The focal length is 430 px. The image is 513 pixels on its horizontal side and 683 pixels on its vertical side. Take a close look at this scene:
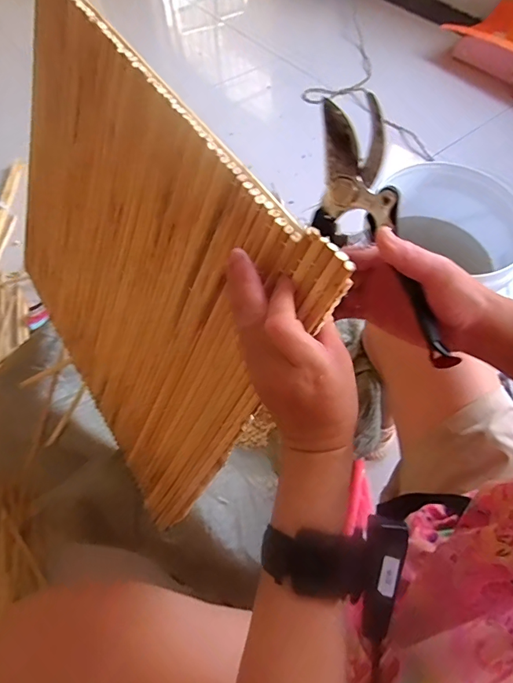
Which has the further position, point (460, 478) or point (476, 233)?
point (476, 233)

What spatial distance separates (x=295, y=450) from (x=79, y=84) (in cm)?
41.6

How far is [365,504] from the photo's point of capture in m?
0.834

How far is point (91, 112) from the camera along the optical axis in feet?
1.428

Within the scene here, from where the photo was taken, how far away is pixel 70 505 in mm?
580

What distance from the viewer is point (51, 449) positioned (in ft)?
2.065

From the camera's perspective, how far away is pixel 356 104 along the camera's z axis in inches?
59.51

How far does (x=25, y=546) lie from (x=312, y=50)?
190.4 cm

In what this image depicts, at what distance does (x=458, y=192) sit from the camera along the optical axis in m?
0.851

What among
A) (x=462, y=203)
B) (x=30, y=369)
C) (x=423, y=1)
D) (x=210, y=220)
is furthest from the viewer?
(x=423, y=1)

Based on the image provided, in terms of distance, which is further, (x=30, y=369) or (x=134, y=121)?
(x=30, y=369)

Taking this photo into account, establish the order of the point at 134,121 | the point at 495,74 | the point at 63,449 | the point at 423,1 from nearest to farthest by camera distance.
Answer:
the point at 134,121 < the point at 63,449 < the point at 495,74 < the point at 423,1

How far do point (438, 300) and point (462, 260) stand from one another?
73.0 centimetres

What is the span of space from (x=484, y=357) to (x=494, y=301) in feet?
0.171

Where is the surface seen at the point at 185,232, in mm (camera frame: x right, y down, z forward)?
(-61, -97, 374)

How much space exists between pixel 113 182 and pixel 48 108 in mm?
153

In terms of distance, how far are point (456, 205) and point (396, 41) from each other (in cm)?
134.4

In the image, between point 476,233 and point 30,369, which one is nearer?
point 30,369

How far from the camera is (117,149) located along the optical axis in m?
0.419

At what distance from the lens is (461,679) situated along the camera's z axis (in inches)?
10.33

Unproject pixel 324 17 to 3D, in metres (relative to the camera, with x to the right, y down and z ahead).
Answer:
(0.298, -1.429, 1.740)

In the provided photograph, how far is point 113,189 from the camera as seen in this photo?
0.447 meters

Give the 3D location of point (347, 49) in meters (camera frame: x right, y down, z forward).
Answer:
(0.377, -1.221, 1.659)
